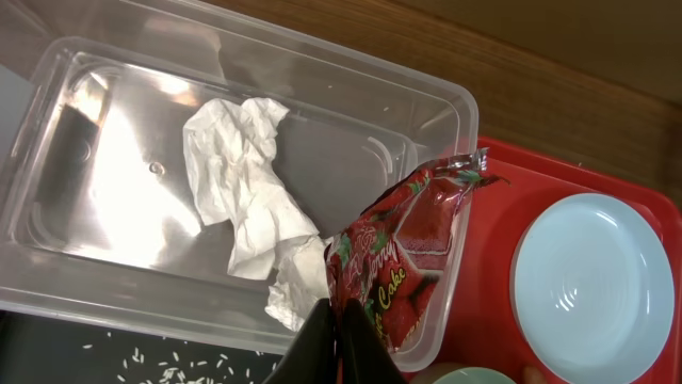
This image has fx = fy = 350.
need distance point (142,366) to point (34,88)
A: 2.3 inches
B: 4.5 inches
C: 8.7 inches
C
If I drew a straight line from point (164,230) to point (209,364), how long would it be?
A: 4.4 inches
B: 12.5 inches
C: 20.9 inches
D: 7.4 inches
A
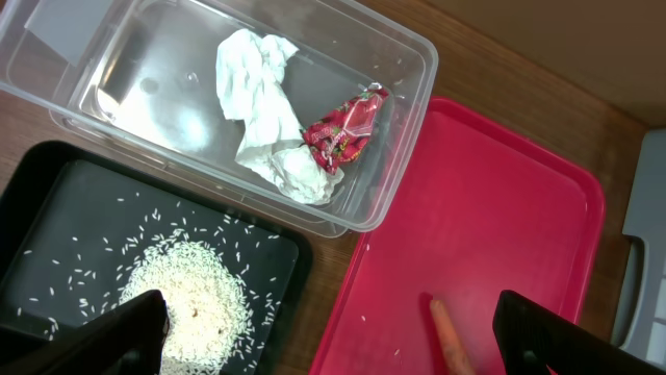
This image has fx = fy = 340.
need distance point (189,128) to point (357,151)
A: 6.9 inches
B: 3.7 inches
A
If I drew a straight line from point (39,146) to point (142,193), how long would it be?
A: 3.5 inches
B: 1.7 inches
A
